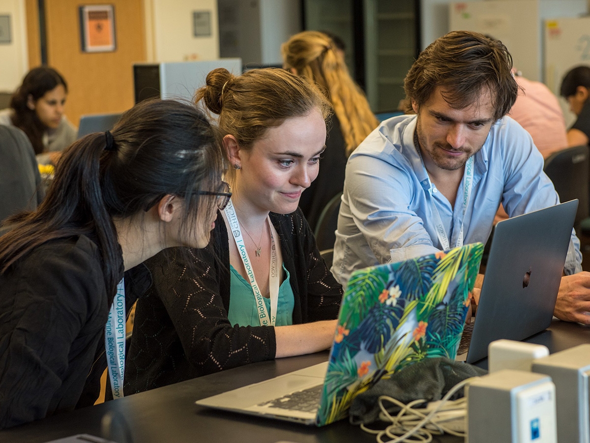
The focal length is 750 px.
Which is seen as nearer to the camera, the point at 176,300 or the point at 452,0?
the point at 176,300

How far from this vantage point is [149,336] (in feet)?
4.98

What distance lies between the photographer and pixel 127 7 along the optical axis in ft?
20.0

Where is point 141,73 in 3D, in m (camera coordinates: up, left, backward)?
(0.67, 0.69, -3.38)

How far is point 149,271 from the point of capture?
140cm

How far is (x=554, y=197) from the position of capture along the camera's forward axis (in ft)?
6.46

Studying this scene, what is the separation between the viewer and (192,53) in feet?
20.6

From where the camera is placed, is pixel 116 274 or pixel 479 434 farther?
pixel 116 274

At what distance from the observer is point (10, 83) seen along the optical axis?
18.9 feet

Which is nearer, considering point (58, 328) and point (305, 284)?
point (58, 328)

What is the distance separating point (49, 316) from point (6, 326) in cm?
7

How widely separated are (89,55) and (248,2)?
1799 millimetres

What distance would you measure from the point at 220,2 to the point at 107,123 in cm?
413

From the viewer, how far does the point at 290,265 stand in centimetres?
165

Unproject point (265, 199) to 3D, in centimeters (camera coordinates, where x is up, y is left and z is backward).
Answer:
(5, 6, -156)

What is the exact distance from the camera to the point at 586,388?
0.82 meters

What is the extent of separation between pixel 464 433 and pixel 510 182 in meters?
1.14

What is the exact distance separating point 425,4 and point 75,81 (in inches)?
120

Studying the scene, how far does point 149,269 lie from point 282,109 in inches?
16.7

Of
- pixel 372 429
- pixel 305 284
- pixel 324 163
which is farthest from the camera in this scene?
pixel 324 163

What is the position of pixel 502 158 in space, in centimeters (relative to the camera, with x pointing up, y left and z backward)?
(16, -54, -195)

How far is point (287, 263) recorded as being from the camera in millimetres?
1651

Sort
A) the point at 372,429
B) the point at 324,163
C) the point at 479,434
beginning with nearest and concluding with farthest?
the point at 479,434
the point at 372,429
the point at 324,163
